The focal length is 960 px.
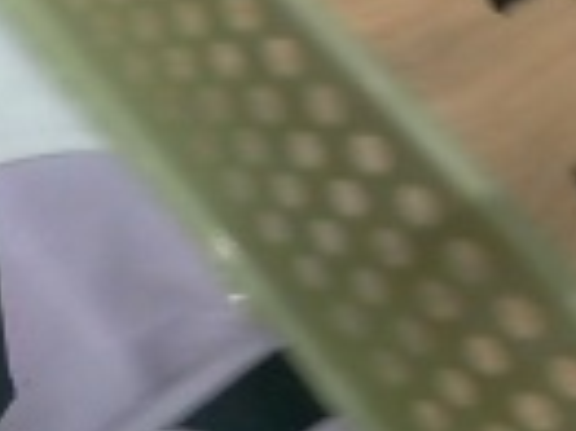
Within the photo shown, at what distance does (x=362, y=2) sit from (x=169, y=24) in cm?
10.4

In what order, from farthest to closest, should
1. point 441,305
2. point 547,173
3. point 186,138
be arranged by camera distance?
point 547,173 > point 186,138 > point 441,305

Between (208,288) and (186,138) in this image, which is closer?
(208,288)

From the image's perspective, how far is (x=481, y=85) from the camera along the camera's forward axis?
31.6cm

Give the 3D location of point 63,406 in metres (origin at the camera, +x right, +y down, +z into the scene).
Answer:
(-0.036, 0.031, 0.158)

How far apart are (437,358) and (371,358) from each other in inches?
0.93

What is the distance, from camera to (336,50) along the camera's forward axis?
197 mm

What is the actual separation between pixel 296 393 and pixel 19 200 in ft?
0.204

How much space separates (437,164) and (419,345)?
0.151 feet

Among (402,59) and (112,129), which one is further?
(402,59)

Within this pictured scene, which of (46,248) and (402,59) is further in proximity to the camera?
(402,59)

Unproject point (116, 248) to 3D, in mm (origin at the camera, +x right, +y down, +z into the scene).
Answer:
(-32, 6, 181)

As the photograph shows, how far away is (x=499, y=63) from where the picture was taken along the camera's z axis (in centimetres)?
32.3

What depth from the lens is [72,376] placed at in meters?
0.162

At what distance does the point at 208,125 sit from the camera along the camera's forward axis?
0.246 metres

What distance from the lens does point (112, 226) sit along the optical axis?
7.17 inches

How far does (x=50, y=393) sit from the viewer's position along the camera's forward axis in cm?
15.9

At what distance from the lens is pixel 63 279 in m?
0.175

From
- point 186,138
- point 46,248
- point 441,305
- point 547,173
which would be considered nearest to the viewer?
point 46,248

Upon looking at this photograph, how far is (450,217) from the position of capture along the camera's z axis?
189mm

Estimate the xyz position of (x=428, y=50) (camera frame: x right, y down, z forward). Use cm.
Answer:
(4.8, -5.6, 31.9)
